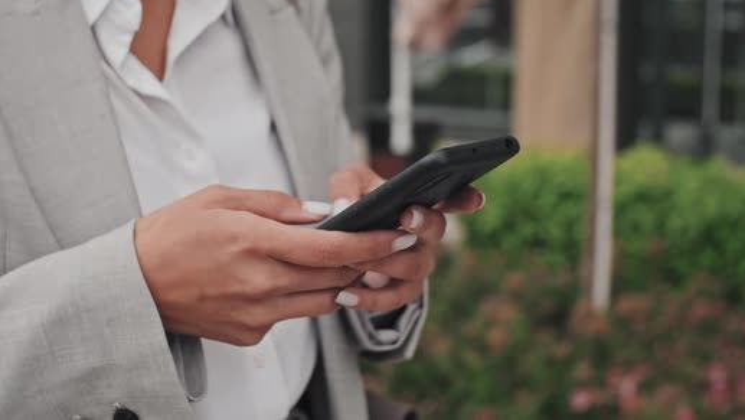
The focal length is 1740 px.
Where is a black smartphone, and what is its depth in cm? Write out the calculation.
Location: (424, 185)
Edges: (322, 228), (516, 140)
Size in pixels = sqrt((516 - 322)^2 + (228 - 140)^2) = 213 px
Actual size: about 13.5 cm
Distance from the camera = focal length * actual size / size in pixels = 1740 * 13.5 / 213 = 110.3 cm
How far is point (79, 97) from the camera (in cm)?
117.0
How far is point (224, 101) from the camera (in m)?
1.293
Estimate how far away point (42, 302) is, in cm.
110.1
